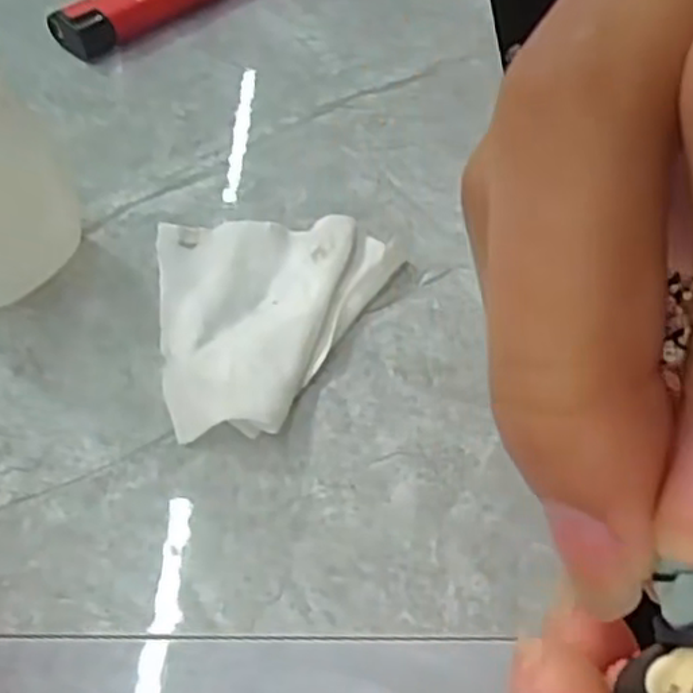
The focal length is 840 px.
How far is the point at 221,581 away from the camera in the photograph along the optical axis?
0.515 feet

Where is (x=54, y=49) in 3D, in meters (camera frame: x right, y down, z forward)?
(-0.089, -0.091, 0.261)

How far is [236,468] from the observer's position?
6.77 inches

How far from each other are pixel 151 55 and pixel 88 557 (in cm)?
16.5

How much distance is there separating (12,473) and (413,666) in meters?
0.09

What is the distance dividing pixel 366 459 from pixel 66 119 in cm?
13.8

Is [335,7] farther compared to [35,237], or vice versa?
[335,7]

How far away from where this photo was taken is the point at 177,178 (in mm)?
226

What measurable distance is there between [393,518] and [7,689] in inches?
2.91

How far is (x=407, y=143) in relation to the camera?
9.37 inches

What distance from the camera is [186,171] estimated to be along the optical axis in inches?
8.97

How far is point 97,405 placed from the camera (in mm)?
181

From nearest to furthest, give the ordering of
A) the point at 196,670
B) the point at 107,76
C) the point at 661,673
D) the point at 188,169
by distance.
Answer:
1. the point at 661,673
2. the point at 196,670
3. the point at 188,169
4. the point at 107,76

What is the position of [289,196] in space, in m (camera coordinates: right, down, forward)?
(-0.015, -0.040, 0.224)

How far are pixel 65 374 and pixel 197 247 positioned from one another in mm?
45

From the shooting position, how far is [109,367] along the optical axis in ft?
0.61

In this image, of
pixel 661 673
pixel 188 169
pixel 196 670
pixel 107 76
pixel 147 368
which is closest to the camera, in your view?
pixel 661 673

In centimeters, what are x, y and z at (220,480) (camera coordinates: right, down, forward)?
(-2.5, 2.7, 17.0)

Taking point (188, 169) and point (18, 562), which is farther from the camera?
point (188, 169)

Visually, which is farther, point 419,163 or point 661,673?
point 419,163

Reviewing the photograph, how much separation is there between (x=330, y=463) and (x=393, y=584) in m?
0.03

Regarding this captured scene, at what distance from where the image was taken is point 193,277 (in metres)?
0.20

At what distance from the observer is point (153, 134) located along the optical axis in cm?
23.8
